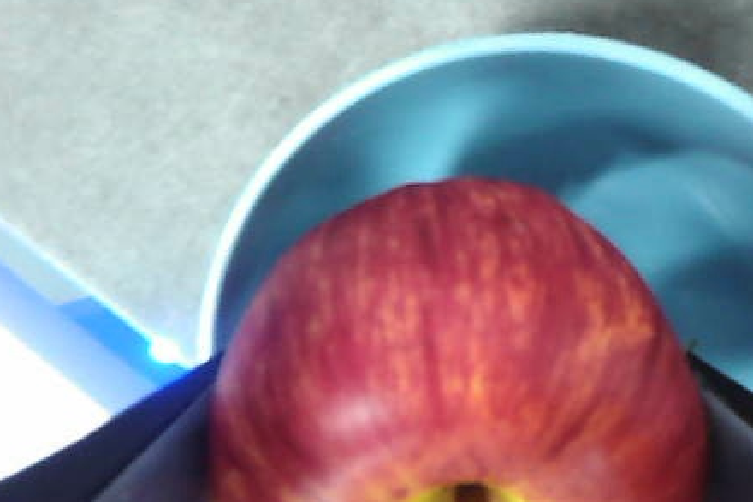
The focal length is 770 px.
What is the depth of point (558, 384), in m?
0.088
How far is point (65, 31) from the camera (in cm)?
19.6
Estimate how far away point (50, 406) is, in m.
0.221
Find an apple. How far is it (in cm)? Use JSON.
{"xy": [456, 386], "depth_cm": 8.6}
